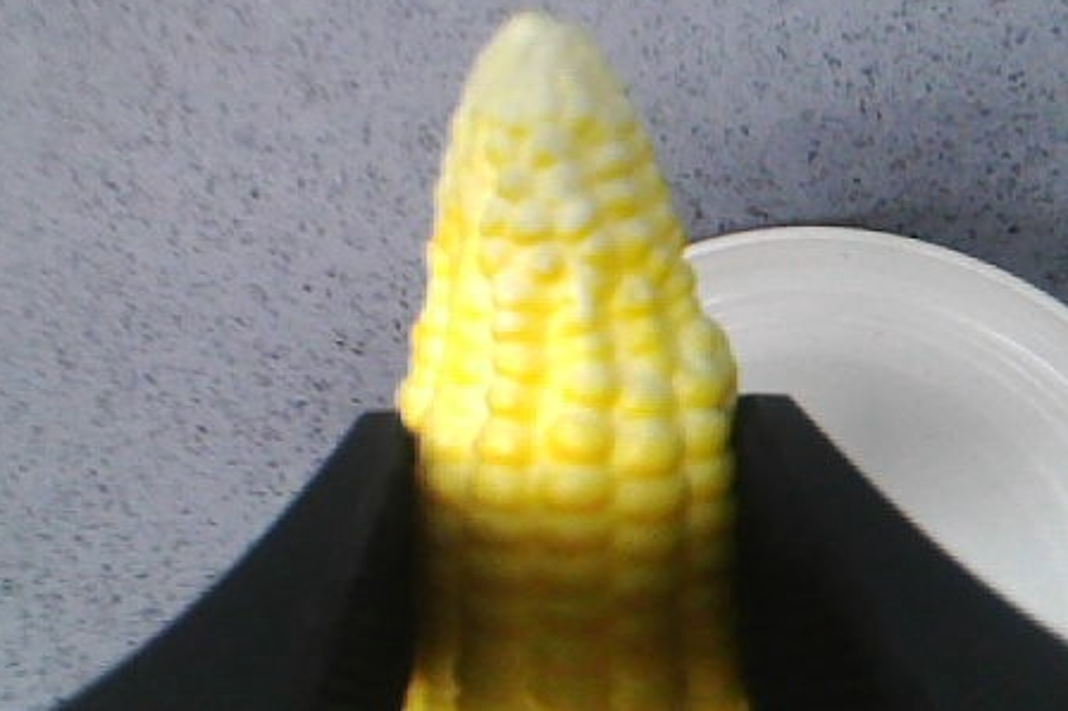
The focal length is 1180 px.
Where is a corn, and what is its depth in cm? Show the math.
Location: (566, 392)
Endpoints: (401, 411), (730, 411)
Size in the image = 730 − 401 = 329 px
Actual size ≈ 3.0 cm
Distance from the camera = focal length × actual size / size in the image = 1180 × 3.0 / 329 = 10.8 cm
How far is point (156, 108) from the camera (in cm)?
39.3
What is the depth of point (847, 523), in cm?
9.2
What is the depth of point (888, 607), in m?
0.08
